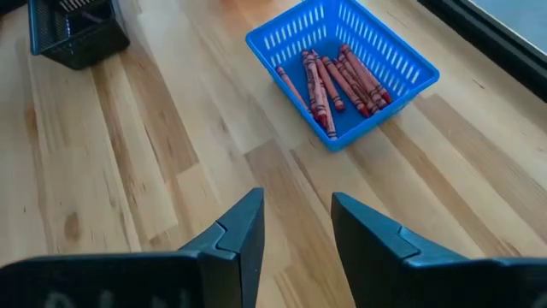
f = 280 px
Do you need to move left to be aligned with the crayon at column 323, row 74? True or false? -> False
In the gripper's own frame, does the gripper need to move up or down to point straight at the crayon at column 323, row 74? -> up
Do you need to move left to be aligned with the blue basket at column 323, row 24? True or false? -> False
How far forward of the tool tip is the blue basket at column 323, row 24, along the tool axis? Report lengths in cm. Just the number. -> 24.9
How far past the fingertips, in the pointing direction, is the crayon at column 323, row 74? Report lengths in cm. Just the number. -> 21.9
